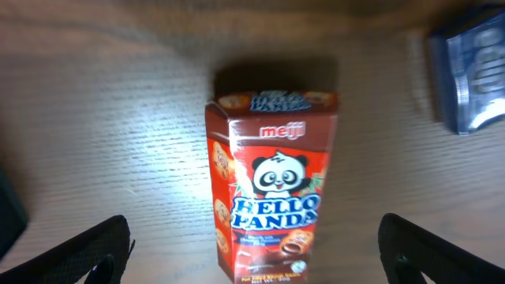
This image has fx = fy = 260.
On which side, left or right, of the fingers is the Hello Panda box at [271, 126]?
Right
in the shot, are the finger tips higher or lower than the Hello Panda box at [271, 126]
Lower
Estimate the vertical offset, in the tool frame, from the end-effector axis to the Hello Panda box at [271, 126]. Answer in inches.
0.9 inches up
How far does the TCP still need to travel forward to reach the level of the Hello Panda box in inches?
~2.1 inches
